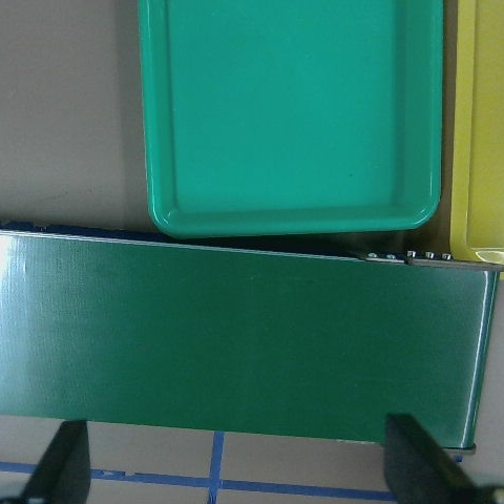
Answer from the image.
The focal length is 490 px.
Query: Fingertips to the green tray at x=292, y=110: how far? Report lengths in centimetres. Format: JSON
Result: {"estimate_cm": 33.6}
